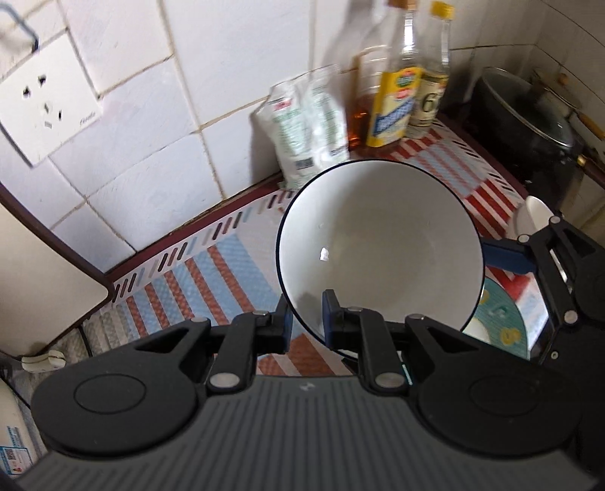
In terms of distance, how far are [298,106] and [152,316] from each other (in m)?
0.315

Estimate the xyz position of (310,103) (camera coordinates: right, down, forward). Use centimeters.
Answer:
(0.6, -16.3, 32.6)

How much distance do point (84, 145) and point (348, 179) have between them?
0.240m

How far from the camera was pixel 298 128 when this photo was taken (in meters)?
0.329

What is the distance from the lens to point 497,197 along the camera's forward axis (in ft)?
1.303

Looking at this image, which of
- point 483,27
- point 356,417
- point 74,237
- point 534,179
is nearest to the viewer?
point 356,417

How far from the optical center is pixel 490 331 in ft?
0.897

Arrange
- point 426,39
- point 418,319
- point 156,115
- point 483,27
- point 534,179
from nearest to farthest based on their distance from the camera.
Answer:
1. point 418,319
2. point 156,115
3. point 426,39
4. point 483,27
5. point 534,179

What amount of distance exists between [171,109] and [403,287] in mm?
257

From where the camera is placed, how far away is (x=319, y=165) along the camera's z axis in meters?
0.362

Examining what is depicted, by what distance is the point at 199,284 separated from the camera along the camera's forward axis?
325 mm

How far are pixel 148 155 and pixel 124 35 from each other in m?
0.135

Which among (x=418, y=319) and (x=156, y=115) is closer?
(x=418, y=319)

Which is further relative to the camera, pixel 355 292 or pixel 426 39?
pixel 426 39

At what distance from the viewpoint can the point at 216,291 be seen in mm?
323

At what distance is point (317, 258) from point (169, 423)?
5.00 inches

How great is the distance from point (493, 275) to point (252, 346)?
377 millimetres

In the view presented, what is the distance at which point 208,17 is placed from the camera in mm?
183

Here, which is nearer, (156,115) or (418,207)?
(418,207)

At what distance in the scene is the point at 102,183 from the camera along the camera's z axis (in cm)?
23.9

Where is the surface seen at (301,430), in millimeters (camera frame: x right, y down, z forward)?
(-1, 37, 44)

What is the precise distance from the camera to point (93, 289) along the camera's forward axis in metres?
0.273

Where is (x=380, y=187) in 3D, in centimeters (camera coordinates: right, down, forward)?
(4.6, -2.9, 16.7)
